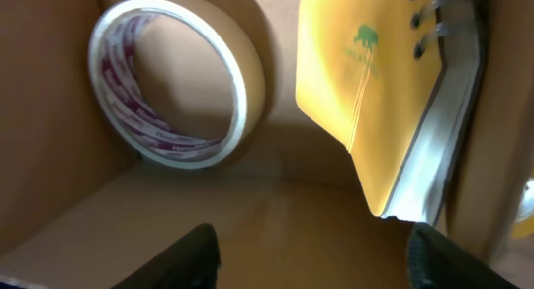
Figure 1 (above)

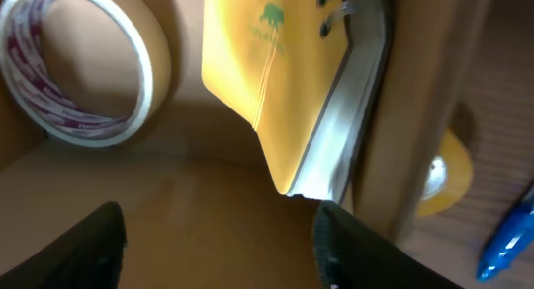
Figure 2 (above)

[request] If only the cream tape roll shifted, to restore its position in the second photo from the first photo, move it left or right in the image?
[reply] left
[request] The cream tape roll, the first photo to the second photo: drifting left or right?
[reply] left
